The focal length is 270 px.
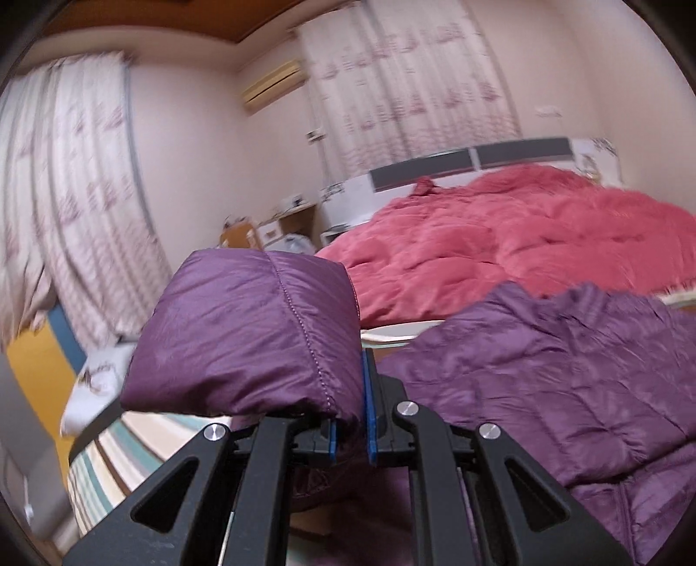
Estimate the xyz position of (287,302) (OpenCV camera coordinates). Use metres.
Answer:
(-0.023, 0.004, 0.100)

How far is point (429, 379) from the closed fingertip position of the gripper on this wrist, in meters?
0.17

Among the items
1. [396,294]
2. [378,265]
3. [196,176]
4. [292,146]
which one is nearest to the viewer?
[396,294]

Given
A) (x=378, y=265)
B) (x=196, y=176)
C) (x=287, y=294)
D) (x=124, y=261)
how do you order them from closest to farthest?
(x=287, y=294) → (x=378, y=265) → (x=124, y=261) → (x=196, y=176)

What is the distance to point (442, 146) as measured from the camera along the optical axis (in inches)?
75.05

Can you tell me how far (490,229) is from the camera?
683 millimetres

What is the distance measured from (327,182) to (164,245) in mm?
1620

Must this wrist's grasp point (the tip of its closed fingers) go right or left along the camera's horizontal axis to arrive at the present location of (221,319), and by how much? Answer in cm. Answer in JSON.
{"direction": "left", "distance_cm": 4.5}

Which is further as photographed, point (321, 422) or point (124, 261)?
point (124, 261)

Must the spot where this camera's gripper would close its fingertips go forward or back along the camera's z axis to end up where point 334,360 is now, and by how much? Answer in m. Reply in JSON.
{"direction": "back", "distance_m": 0.041}

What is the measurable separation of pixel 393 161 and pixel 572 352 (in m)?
2.27

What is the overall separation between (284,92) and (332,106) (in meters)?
0.63

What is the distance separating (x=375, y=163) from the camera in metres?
2.19

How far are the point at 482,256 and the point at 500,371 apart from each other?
1.562ft

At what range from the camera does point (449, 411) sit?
221 mm

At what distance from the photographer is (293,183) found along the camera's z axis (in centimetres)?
262.5

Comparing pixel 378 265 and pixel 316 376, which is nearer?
pixel 316 376

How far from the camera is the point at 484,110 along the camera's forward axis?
63.49 inches

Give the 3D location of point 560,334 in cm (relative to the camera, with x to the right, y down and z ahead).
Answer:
(24.1, 4.7, 22.7)

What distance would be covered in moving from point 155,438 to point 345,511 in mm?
345

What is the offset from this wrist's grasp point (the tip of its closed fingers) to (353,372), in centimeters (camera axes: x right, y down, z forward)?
(0.3, -0.7, -3.9)

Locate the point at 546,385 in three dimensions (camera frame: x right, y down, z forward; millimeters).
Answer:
(195, 91, 194)

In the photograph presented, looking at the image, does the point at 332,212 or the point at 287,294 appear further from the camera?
the point at 332,212

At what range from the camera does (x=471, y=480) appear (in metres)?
0.05

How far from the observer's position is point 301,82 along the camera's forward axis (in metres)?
2.06

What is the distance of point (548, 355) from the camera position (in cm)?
21.5

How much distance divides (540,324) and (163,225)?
87.77 inches
